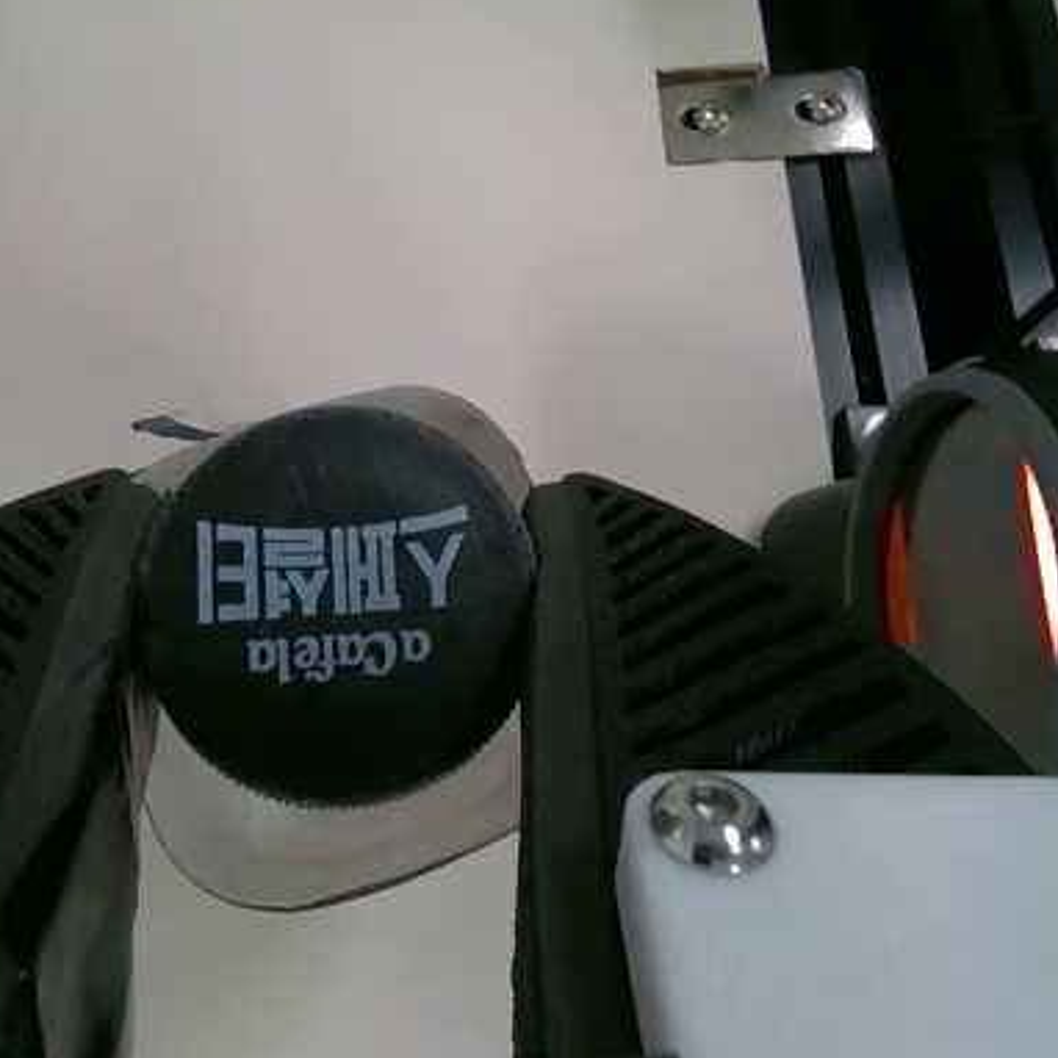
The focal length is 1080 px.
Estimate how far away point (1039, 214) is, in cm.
36.0
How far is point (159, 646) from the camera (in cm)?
10.5
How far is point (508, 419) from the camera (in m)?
0.348
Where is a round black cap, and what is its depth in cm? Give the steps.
Location: (342, 566)
Edge pixels: (315, 800), (352, 409)
Span in the image = √((352 - 315)² + (800 - 409)²) = 393 px
Physical span ≈ 3.9 cm
Depth = focal length × physical span / span in the image = 1080 × 3.9 / 393 = 10.7 cm
